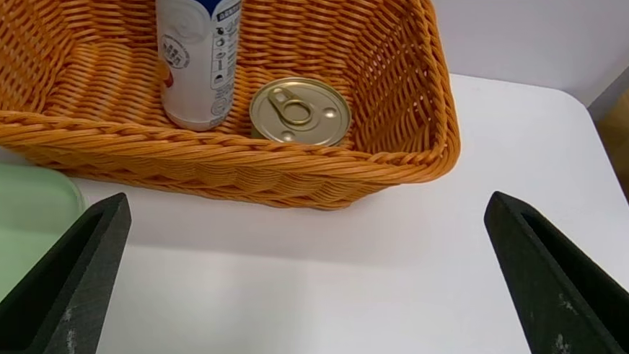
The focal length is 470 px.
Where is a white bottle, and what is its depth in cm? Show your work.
Location: (200, 45)
Edge pixels: (158, 48), (237, 48)
Size in the image = 237 - 158 = 79 px
Real size ≈ 4.8 cm
Depth = focal length * real size / size in the image = 470 * 4.8 / 79 = 28.6 cm
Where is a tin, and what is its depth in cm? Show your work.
Location: (300, 111)
Edge pixels: (249, 106), (351, 115)
Size in the image = sqrt((351 - 249)^2 + (115 - 106)^2) = 102 px
Real size ≈ 6.8 cm
Depth = focal length * real size / size in the image = 470 * 6.8 / 102 = 31.3 cm
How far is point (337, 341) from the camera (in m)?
0.29
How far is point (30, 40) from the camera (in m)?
0.32
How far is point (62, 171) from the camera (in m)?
0.32
